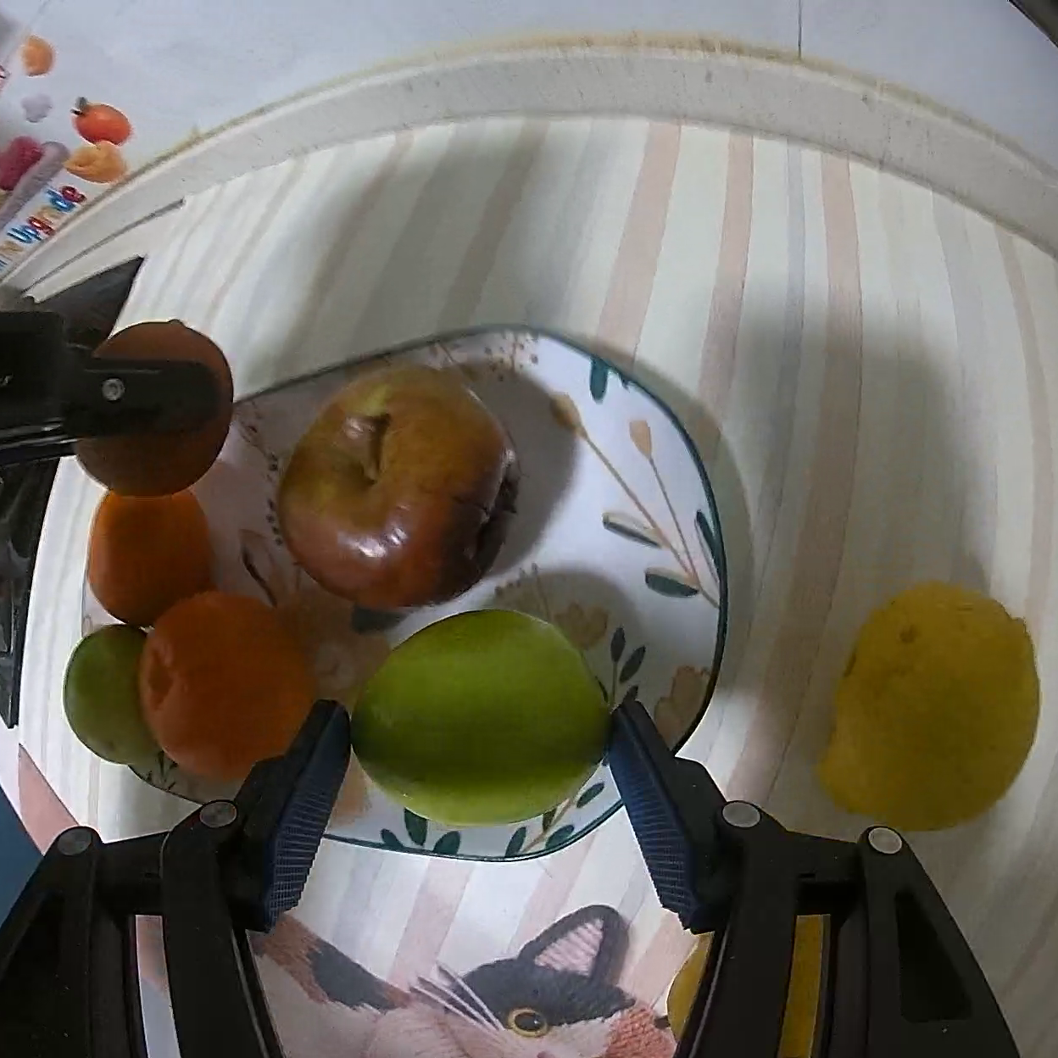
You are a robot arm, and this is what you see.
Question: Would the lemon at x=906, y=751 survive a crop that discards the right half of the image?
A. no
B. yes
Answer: A

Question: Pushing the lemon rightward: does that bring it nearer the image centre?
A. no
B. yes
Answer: A

